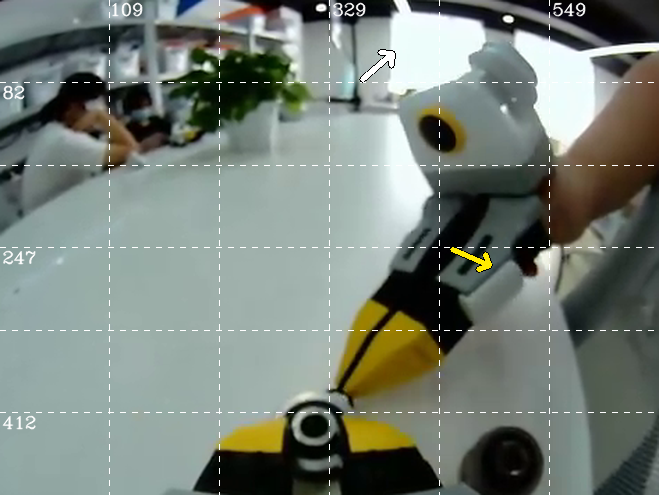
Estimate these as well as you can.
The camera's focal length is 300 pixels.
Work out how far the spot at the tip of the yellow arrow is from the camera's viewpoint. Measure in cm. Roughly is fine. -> approximately 11 cm
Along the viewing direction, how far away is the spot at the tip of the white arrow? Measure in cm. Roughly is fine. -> approximately 410 cm
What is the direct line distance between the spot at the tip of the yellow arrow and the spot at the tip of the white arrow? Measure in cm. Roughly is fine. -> approximately 525 cm
